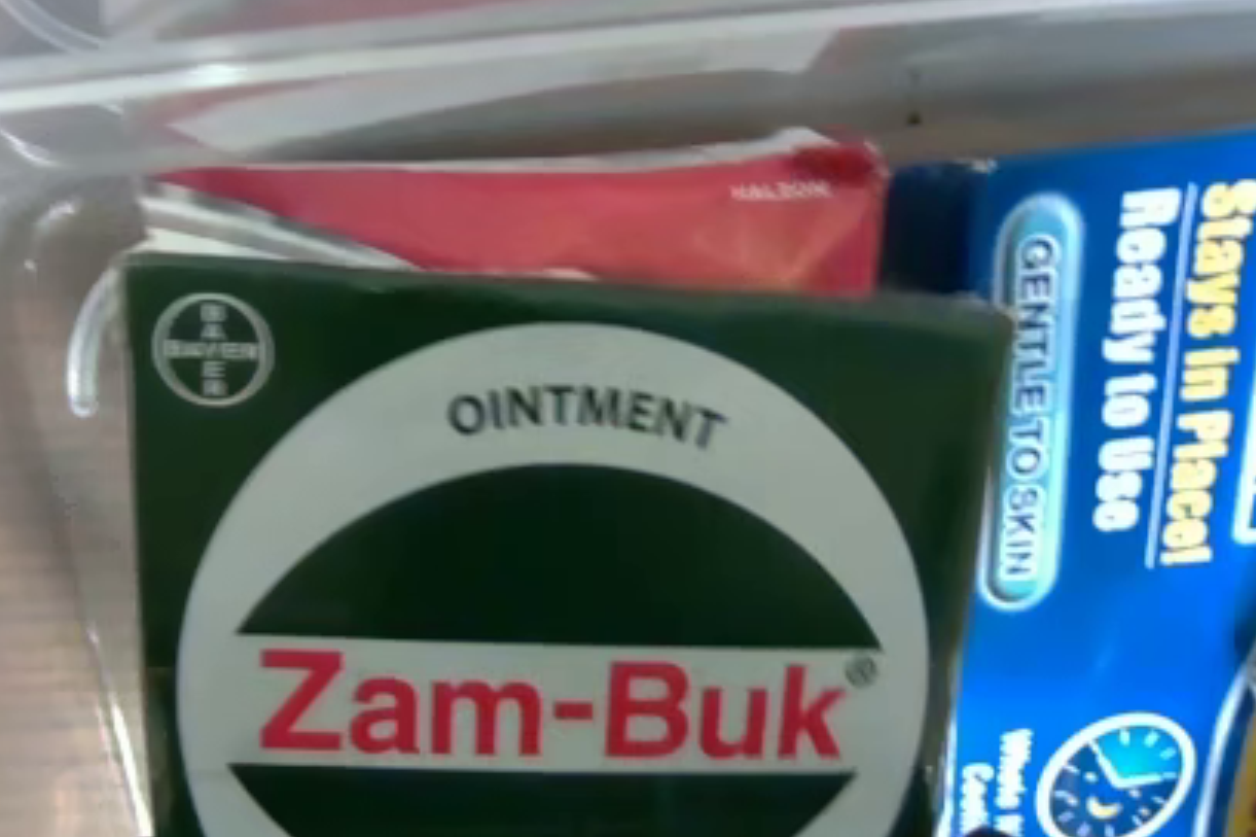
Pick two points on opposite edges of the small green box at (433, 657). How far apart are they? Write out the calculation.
Physical span ~ 6.0 cm
Endpoints: (146, 657), (948, 657)
Apparent span = 948 - 146 = 802 px
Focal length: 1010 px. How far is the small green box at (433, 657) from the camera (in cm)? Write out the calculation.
Depth = focal length * physical span / apparent span = 1010 * 6.0 / 802 = 7.6 cm
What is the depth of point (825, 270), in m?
0.101
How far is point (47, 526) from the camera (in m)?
0.143
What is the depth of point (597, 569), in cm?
7.2
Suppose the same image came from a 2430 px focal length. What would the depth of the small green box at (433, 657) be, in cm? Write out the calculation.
Depth = focal length * physical span / apparent span = 2430 * 6.0 / 802 = 18.2 cm
